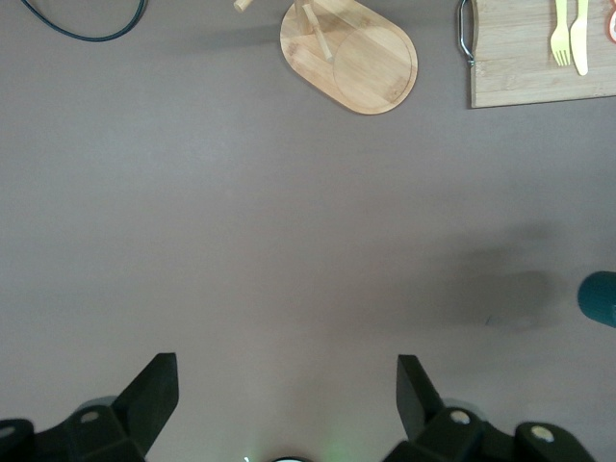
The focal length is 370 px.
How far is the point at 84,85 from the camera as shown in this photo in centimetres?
58.1

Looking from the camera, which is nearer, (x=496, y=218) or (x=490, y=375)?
(x=496, y=218)

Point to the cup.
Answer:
(602, 299)

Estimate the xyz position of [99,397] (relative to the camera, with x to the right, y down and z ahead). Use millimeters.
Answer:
(-393, 301, 688)

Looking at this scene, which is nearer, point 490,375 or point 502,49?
point 502,49

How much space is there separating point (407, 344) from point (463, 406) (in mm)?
167

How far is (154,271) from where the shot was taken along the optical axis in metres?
0.638

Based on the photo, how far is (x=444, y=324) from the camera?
2.143 ft

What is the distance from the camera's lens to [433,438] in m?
0.096

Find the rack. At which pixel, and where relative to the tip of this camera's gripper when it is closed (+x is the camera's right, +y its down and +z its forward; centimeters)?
(371, 67), offset (10.1, -31.6, 39.9)

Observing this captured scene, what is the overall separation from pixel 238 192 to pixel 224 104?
0.454 ft

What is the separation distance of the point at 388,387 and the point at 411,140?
0.438m

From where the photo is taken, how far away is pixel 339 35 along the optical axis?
0.554 meters

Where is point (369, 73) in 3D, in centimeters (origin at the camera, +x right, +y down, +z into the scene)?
(8.8, -24.6, 56.5)

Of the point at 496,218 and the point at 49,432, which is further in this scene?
the point at 496,218

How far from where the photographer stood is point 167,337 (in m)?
0.662

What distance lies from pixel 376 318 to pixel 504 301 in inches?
8.81

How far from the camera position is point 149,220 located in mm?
622

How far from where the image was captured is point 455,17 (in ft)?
1.829
